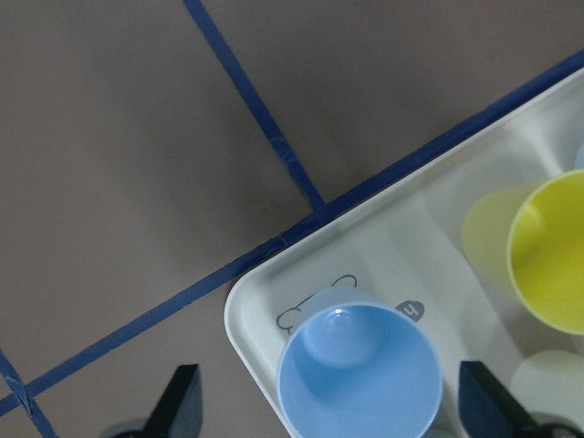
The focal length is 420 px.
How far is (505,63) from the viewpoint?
269mm

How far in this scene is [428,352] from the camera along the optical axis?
201mm

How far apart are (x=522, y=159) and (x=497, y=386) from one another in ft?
0.613

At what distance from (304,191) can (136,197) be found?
109 mm

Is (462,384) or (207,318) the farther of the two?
(207,318)

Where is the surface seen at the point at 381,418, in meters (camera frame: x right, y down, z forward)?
(0.045, 0.102, 0.219)

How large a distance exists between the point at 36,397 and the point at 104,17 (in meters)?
0.255

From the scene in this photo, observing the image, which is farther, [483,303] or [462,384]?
[483,303]

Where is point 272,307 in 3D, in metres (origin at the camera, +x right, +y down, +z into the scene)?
(-0.014, 0.056, 0.276)

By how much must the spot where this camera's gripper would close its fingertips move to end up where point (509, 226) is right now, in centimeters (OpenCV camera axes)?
(8.3, -5.5, 2.7)

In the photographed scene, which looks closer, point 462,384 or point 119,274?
point 462,384

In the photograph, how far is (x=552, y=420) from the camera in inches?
8.53

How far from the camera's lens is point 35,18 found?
27.0 cm

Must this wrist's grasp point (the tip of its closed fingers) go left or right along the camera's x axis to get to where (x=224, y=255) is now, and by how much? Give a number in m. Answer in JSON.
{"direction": "left", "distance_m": 0.058}

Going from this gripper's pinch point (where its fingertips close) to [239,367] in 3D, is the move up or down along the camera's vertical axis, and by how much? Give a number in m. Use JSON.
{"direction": "down", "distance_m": 0.040}

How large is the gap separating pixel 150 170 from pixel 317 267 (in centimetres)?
12.5

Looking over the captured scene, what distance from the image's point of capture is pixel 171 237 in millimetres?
277

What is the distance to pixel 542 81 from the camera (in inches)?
10.59

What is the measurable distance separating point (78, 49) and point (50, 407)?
0.237m

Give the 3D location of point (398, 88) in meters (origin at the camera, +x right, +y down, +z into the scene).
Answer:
(0.066, -0.085, 0.270)

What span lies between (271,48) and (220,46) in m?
0.032

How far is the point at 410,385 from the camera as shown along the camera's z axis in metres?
0.219

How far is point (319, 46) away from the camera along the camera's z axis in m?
0.270

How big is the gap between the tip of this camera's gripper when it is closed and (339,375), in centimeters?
11.0

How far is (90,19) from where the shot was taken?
0.270 metres
